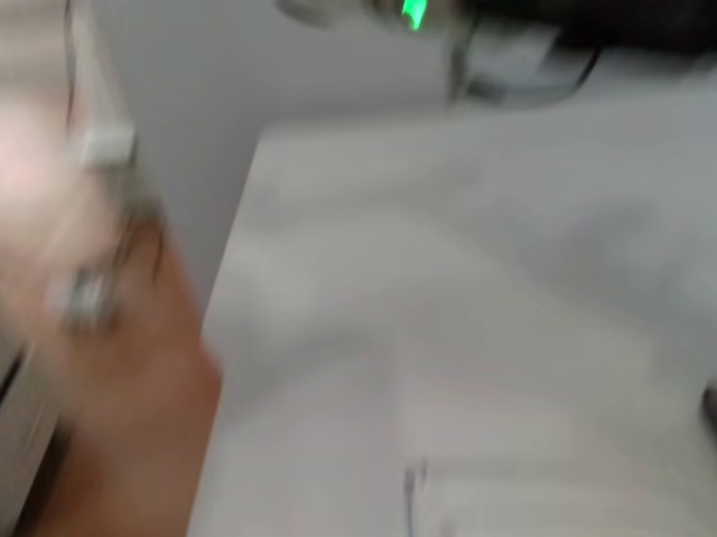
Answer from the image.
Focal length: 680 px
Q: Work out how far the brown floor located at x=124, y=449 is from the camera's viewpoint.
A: 1187mm, roughly.
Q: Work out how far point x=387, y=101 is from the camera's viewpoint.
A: 733mm, roughly.
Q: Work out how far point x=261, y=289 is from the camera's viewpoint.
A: 466mm, roughly.
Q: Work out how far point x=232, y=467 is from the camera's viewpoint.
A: 344mm, roughly.
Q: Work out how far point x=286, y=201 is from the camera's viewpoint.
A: 566mm, roughly.
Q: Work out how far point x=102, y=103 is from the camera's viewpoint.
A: 1973mm, roughly.
